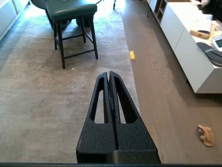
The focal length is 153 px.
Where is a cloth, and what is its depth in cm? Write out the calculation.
Position in the image: (206, 135)
Endpoints: (204, 126), (209, 146)
Apparent span = √((209 - 204)² + (146 - 126)²) = 21 px
Actual span ≈ 14.0 cm
Depth = focal length × actual span / apparent span = 153 × 14.0 / 21 = 102.0 cm
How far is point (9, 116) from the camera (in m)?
1.265
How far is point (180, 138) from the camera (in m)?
1.134
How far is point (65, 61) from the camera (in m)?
1.722
